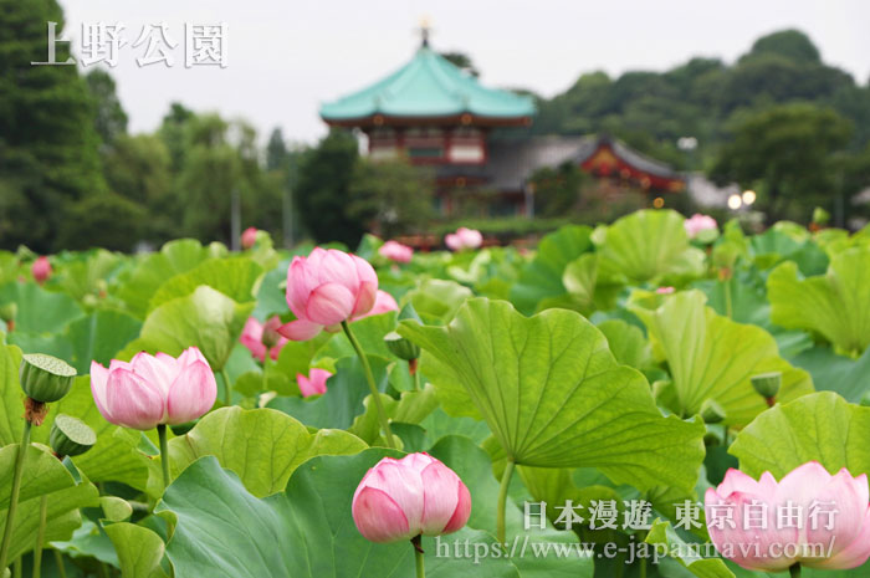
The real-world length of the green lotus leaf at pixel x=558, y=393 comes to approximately 0.53m.
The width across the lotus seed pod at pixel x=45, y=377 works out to 0.09m.
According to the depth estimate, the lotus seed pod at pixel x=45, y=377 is 2.08m from the camera.
